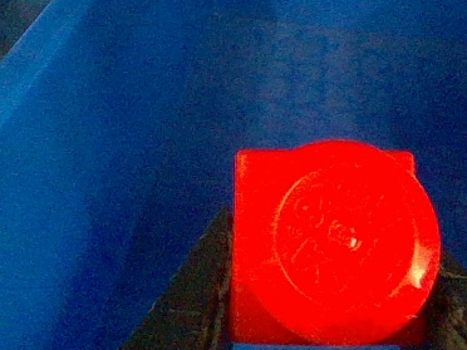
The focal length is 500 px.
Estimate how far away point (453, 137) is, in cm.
43.1
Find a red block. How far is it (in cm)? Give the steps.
Position in the image: (334, 242)
Edges: (232, 242), (441, 242)
Size in the image = 441 − 232 = 209 px
Physical size ≈ 3.1 cm
Depth = focal length × physical size ÷ size in the image = 500 × 3.1 ÷ 209 = 7.4 cm
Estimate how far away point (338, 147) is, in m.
0.081
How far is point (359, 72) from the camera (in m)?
0.489
